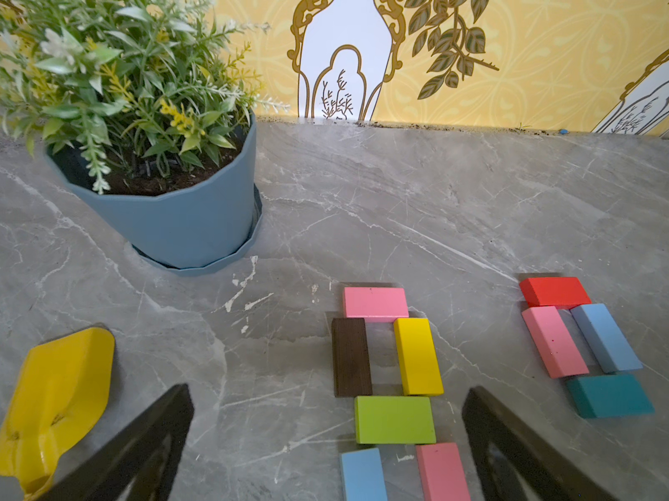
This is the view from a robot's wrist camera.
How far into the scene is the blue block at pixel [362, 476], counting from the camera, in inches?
8.0 in.

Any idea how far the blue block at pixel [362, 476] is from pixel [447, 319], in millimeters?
152 mm.

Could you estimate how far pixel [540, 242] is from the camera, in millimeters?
359 mm.

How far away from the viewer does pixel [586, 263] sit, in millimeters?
353 mm.

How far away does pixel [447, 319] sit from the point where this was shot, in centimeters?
28.9 cm.

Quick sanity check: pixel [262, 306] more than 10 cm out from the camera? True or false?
True.

